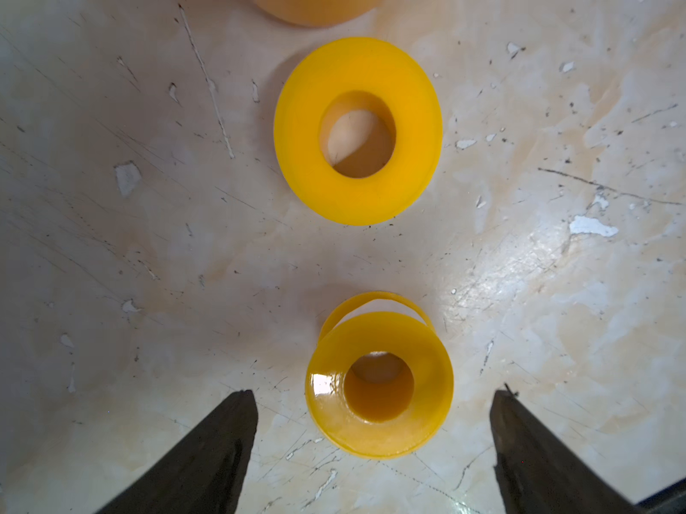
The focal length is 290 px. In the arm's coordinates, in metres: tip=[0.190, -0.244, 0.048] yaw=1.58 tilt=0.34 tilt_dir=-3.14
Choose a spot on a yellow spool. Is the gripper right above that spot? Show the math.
Yellow spool: at (378, 420)
Spot straight below the gripper: (365, 355)
Error right in the picture ≈ 0.005 m
Error up in the picture ≈ -0.013 m
Picture right, in the arm's axes = (cos(yaw), sin(yaw)) = (cos(1.58), sin(1.58)) = (-0.009, 1.000)
Picture up, in the arm's axes = (-sin(yaw), cos(yaw)) = (-1.000, -0.009)
Move = error right × picture right + error up × picture up = 0.005 × (-0.009, 1.000) + (-0.013) × (-1.000, -0.009) = (0.013, 0.005) m
Goal = tip + move = (0.190, -0.244) + (0.013, 0.005) = (0.203, -0.239) m
Length of the move = √(0.013² + 0.005²) = 0.014 m
Lined up (within 0.02 m)? 0.014 < 0.02, so yes
